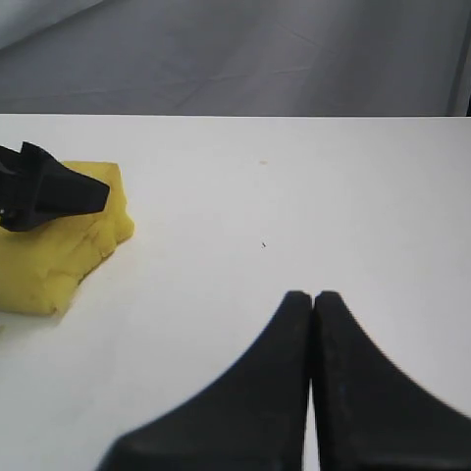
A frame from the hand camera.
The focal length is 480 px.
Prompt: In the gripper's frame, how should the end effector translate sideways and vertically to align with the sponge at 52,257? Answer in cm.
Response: You'd move 17.4 centimetres left and 7.1 centimetres down.

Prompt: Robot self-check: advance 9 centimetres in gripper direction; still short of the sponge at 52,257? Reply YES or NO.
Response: YES.

